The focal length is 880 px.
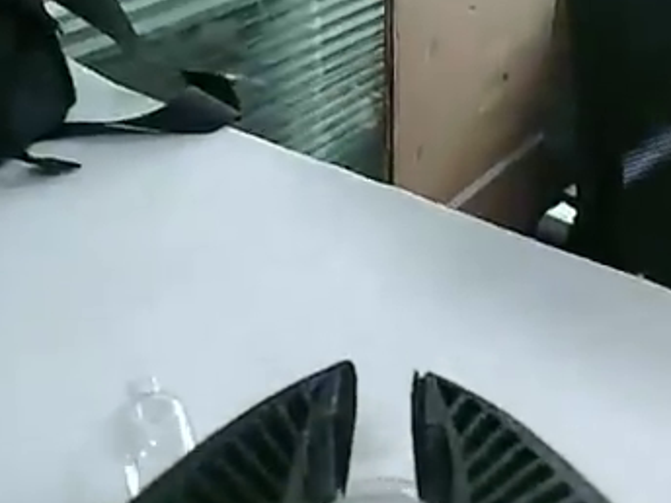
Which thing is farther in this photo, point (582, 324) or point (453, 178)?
point (453, 178)

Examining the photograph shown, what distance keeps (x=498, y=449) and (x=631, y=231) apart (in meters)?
0.60

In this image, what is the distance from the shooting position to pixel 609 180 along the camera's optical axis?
67.8 centimetres

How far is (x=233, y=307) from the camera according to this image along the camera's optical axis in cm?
56.0

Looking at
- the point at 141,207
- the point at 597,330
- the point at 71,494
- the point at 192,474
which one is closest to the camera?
the point at 192,474

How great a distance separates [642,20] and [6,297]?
447 mm

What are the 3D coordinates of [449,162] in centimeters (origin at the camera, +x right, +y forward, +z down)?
(21.3, 163.9, -16.6)

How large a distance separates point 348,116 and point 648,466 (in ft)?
3.51

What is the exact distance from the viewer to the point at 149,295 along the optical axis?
1.877 feet

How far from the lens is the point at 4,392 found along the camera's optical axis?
490 millimetres

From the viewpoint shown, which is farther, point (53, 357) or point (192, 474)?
point (53, 357)

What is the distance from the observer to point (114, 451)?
447 mm

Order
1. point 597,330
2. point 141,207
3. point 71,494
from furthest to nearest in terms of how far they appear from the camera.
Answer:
point 141,207 > point 597,330 > point 71,494

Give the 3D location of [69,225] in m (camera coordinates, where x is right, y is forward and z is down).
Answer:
(-0.187, 0.649, -0.018)

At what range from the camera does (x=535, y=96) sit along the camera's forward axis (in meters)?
1.81

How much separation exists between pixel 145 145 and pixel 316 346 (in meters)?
0.32

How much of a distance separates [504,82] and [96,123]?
1.08 metres

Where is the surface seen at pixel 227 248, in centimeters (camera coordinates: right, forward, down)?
(-7.5, 62.1, -0.2)

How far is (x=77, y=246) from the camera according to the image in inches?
24.58

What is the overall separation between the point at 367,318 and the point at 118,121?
0.34 m

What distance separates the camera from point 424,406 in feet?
0.45

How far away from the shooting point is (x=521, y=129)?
1817mm

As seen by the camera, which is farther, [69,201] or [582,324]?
[69,201]
